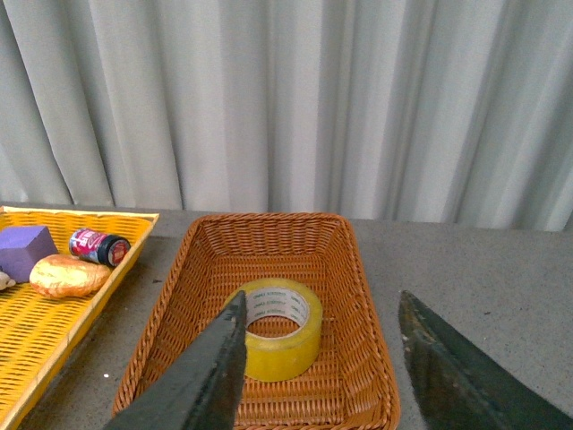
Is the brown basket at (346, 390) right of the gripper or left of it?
right
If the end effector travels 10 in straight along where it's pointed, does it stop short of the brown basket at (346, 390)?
no
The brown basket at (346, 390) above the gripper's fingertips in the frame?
no
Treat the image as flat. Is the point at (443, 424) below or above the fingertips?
below
